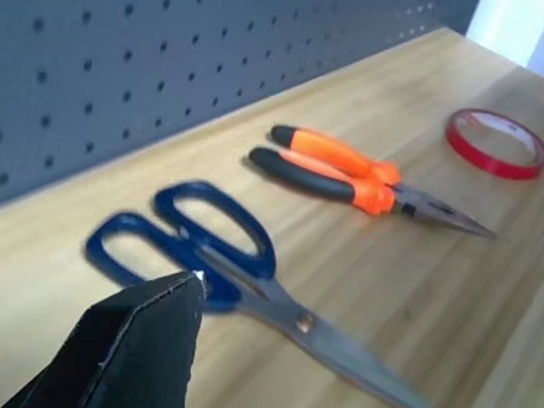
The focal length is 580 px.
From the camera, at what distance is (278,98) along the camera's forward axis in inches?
17.53

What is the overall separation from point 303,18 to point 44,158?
0.23 meters

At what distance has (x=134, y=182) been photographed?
1.107 feet

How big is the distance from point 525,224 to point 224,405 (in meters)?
0.26

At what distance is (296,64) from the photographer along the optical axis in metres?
0.47

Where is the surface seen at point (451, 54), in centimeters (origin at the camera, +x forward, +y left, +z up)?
(60.8, -19.3, 16.2)

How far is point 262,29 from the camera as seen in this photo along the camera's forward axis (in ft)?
1.38

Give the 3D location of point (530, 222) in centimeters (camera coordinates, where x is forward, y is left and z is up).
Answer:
(38.8, -18.3, -1.3)

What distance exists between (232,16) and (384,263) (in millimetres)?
190

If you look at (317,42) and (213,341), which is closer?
(213,341)

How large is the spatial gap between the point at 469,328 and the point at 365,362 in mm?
74

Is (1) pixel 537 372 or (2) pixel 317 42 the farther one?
(2) pixel 317 42

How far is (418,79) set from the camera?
1.767ft

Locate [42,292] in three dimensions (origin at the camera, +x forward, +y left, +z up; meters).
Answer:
(0.269, 0.102, -0.040)

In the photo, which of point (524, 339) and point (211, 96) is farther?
point (211, 96)

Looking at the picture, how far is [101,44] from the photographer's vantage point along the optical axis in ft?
1.03

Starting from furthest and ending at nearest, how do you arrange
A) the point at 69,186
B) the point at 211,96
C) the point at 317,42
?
the point at 317,42
the point at 211,96
the point at 69,186

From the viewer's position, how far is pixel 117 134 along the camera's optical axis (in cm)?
35.8

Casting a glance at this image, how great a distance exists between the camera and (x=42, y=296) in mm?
268

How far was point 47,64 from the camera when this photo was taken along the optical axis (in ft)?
0.98

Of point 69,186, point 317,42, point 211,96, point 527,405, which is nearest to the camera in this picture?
point 527,405

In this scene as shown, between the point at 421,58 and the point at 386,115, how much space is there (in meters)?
0.15

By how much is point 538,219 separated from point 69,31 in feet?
1.05
